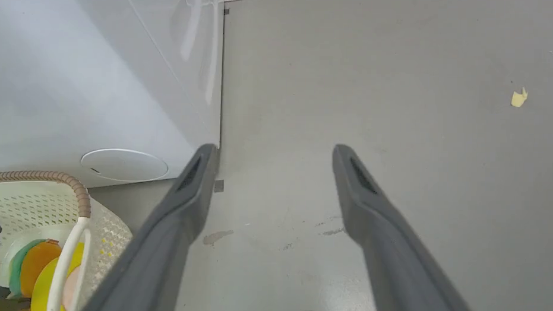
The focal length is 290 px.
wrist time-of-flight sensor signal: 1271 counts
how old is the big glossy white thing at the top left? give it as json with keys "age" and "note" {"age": null, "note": "can't tell its age from a photo"}
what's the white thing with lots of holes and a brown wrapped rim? a basket
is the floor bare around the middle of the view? yes, the middle of the floor is bare apart from a few marks.
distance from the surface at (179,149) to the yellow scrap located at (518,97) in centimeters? 58.0 cm.
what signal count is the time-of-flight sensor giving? the time-of-flight sensor is giving 1271 counts.
